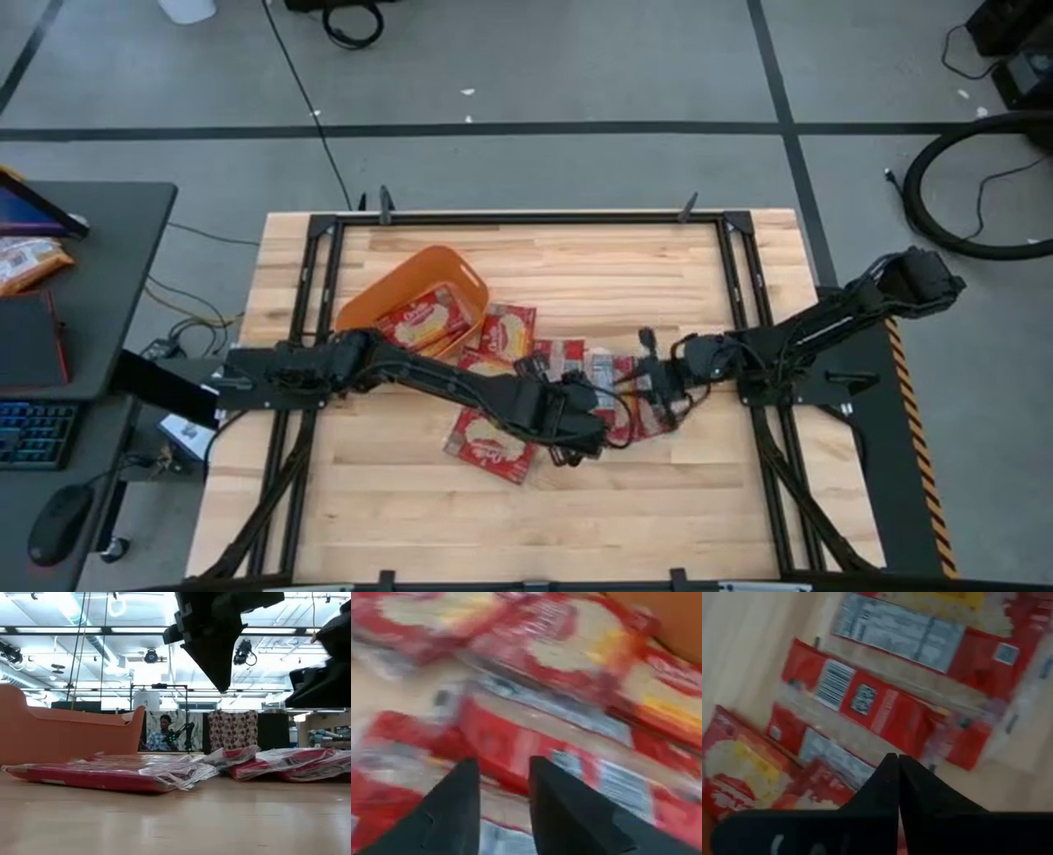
**Question:** Is the spot at [626, 833] in excess of 9cm from the lens?
**Answer:** No

**Question:** Work out whether the spot at [516, 612] or the spot at [460, 848] is the more distant one.
**Answer:** spot at [516, 612]

**Question:** Along the viewing direction, how far away is the spot at [583, 717] (cm)? Just the number.
**Answer:** 26.0

**Question:** Say which is more distant from the camera: the spot at [557, 820] or the spot at [571, 710].
**Answer:** spot at [571, 710]

**Question:** From the camera, how far is the spot at [648, 691] (cm)? Just the number.
**Answer:** 30.6

